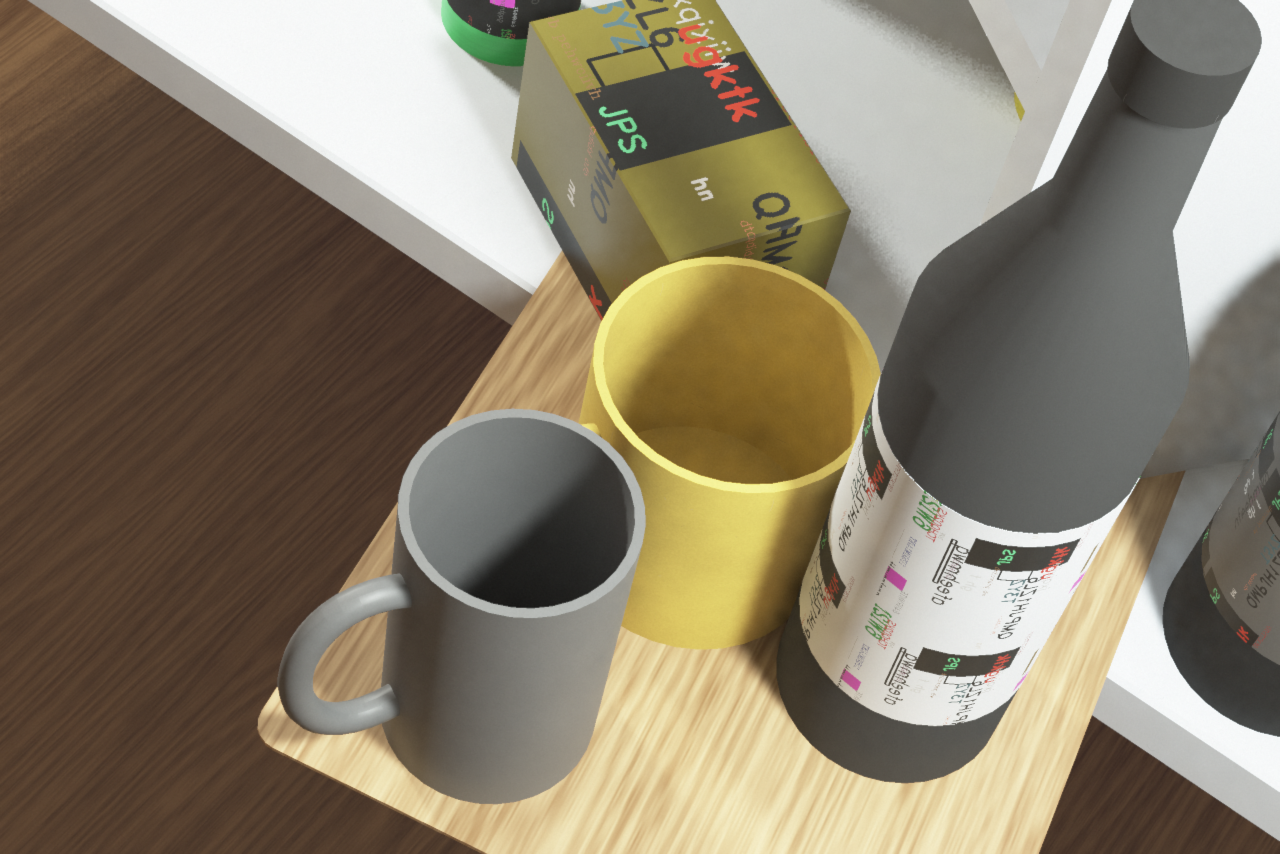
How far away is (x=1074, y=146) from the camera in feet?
1.755

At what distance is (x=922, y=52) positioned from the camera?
0.893 meters

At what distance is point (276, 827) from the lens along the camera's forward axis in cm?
149.6

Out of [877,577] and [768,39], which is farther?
[768,39]

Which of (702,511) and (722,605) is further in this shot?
(722,605)

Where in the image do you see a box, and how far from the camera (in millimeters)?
[665,148], 768 millimeters

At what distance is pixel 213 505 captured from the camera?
1631 millimetres

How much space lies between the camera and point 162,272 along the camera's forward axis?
1.745m

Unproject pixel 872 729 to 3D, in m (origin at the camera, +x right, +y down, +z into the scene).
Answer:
(0.072, 0.094, 0.700)

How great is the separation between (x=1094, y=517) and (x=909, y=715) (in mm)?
111

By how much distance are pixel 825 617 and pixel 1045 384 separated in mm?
145

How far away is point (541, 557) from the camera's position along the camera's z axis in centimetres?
70.2

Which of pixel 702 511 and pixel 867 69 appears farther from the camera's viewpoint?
pixel 867 69

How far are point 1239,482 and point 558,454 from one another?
224 mm

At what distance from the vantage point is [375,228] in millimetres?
857

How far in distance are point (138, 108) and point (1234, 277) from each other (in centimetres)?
129.0

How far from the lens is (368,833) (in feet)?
4.929

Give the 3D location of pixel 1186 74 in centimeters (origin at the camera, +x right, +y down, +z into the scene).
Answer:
(11.9, -7.7, 49.4)
